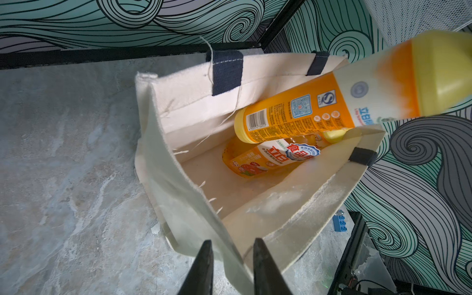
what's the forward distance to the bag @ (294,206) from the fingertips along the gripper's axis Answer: 76 mm
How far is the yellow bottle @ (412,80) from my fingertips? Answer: 156 mm
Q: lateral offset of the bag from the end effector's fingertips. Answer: right 68 mm
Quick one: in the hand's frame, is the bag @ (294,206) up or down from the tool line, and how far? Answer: down 47 mm
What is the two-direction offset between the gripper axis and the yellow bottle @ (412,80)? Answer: right 122 mm, then up 77 mm
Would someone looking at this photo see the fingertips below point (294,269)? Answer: no
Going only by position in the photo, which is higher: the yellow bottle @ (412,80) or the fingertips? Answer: the yellow bottle @ (412,80)
